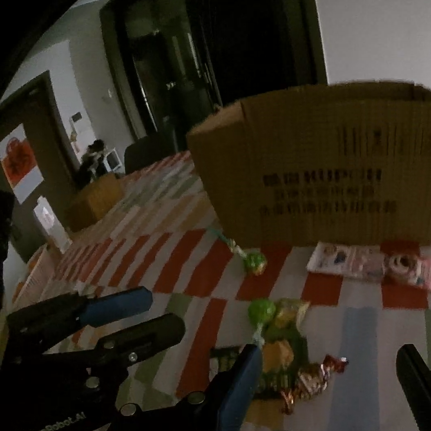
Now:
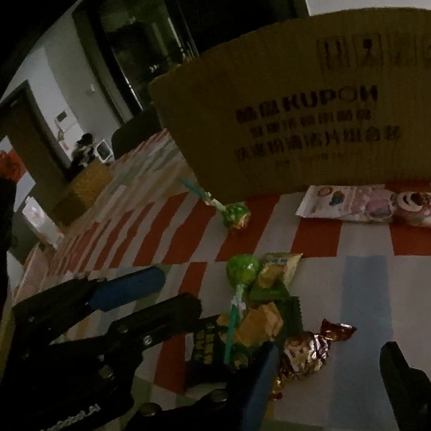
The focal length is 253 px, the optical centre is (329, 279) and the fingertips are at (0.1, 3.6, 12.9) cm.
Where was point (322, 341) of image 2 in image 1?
[325, 369]
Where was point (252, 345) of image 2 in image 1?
[269, 371]
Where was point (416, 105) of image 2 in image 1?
[411, 186]
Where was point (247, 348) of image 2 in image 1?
[265, 374]
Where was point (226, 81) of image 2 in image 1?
[257, 150]
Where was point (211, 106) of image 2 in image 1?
[242, 167]
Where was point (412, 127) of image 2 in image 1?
[407, 203]
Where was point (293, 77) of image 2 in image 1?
[314, 155]
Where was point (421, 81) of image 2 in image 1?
[417, 167]
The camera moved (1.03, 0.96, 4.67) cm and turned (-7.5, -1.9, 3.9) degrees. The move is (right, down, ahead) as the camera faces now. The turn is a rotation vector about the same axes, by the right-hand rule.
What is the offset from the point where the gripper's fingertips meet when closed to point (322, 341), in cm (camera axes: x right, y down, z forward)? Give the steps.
In image 1: (325, 369)
Lens distortion: too large to triangulate
Depth by eye ≈ 13.3 cm
Right of the camera = (x − centre x) × depth / focal length = (322 − 329) × 13.3 / 253 = -0.4 cm
Down from the camera = (y − centre y) × depth / focal length = (341 − 279) × 13.3 / 253 = 3.3 cm
From the fingertips = (right, down, depth) − fingertips = (-0.4, 3.3, 13.3) − (0.1, 3.6, 12.9) = (-0.5, -0.3, 0.4) cm
Between the fingers? yes
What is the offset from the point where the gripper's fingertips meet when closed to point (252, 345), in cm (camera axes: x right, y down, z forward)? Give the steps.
In image 1: (269, 371)
Lens distortion: small
Without the rotation = (269, 371) rotated by (7.5, 1.9, -3.9) degrees = (285, 338)
Shift in x = 285 − 252 = 33 px
Pixels from centre = 285 − 329 = -44 px
Depth = (focal length × move right − pixels from centre × move ahead) / shift = (253 × 1.03 − (-44) × 4.67) / 33 = (260.59 − (-205.48)) / 33 = 466.07 / 33 = 14.1 cm
Right of the camera ≈ -4.5 cm
Down from the camera ≈ 3.9 cm
From the fingertips = (right, down, depth) − fingertips = (-4.5, 3.9, 14.1) − (0.1, 3.6, 12.9) = (-4.6, 0.3, 1.2) cm
Between the fingers? maybe
